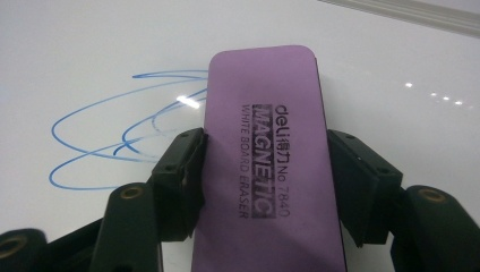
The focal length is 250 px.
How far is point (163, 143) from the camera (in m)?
0.135
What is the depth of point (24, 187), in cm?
13.4
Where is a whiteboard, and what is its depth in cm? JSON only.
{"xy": [102, 59], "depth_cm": 16.8}
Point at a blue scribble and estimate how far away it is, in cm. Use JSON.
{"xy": [182, 76], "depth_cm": 15.3}
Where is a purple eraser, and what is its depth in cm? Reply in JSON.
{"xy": [267, 229], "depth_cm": 7.5}
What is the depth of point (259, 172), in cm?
8.2
